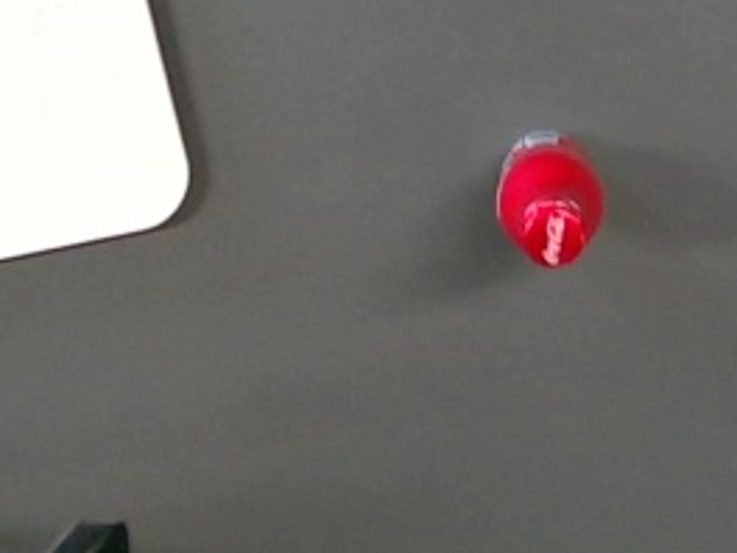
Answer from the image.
Input: For the log: distance between the spot at (210, 537) and the spot at (492, 143)? (in inches) Roughly is fine.
Output: roughly 12 inches
Input: Find the depth of the spot at (113, 216). (in inches) Roughly is fine.
Output: roughly 26 inches
Input: Tell me the distance between the camera and the spot at (210, 537). (in inches) Roughly is fine.
Output: roughly 28 inches
Input: How far from the camera would you say the spot at (730, 6) is? (in inches) Roughly is fine.
Output: roughly 23 inches
Input: how far apart the spot at (618, 107) and the spot at (113, 216)
(in inches) Roughly is fine.
Output: roughly 12 inches
Input: What's the 3D distance the spot at (730, 6) to the spot at (26, 233)? (in inches) Roughly is fine.
Output: roughly 17 inches
Input: Judge whether the spot at (492, 143) lies more than 10 inches away from the camera. Reply YES or NO.
Output: YES
